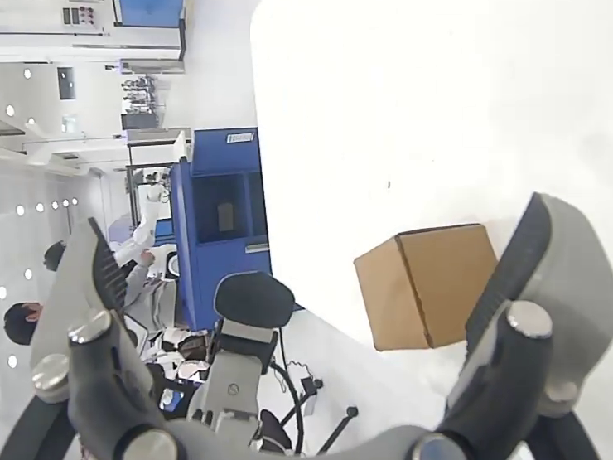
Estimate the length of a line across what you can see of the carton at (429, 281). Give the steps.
True size ≈ 8.5 cm
Edge pixels: (417, 230), (446, 346)
Size in the image = √((446 − 417)² + (346 − 230)²) = 120 px
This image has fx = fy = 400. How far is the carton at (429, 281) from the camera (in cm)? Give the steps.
Distance = focal length × true size ÷ size in the image = 400 × 8.5 ÷ 120 = 28.3 cm
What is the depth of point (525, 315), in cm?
7.2
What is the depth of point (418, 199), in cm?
39.7
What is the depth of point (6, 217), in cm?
577.6
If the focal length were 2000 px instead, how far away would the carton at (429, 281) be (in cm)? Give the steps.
Distance = focal length × true size ÷ size in the image = 2000 × 8.5 ÷ 120 = 141.7 cm
